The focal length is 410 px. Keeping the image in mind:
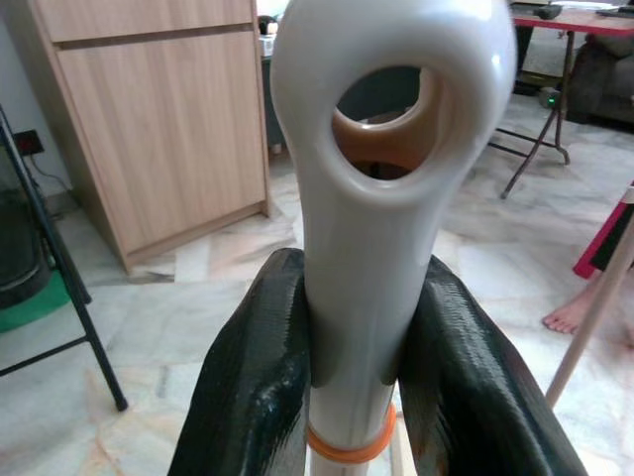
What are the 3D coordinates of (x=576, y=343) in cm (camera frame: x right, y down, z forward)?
(35.2, 14.9, 55.3)

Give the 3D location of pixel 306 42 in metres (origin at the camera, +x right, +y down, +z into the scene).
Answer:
(-0.002, -0.030, 0.062)

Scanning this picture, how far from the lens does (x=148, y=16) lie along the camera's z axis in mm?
1024

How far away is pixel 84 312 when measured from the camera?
0.88m

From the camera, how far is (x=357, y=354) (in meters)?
0.07

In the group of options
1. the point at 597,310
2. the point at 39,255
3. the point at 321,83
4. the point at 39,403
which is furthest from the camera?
the point at 39,403

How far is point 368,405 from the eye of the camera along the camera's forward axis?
0.280ft

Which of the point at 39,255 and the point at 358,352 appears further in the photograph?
the point at 39,255

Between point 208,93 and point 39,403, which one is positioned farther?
point 208,93

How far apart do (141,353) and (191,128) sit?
26.21 inches

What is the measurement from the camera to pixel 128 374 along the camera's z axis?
3.243ft

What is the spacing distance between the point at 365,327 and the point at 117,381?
3.341ft

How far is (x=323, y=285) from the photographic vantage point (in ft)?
0.22

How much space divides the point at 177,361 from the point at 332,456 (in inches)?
40.82

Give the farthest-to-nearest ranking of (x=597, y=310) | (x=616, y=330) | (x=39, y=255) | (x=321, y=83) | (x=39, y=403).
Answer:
1. (x=616, y=330)
2. (x=39, y=403)
3. (x=39, y=255)
4. (x=597, y=310)
5. (x=321, y=83)

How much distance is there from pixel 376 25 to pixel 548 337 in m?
1.27

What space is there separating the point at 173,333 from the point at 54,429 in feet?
1.06

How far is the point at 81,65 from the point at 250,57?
0.47 m

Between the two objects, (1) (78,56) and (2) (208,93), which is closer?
(1) (78,56)

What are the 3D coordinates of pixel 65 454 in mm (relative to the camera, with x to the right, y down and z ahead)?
(-537, 460, 841)

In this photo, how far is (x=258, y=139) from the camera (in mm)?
1396

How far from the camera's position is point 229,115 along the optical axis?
128.7cm

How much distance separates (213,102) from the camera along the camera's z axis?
4.051 ft
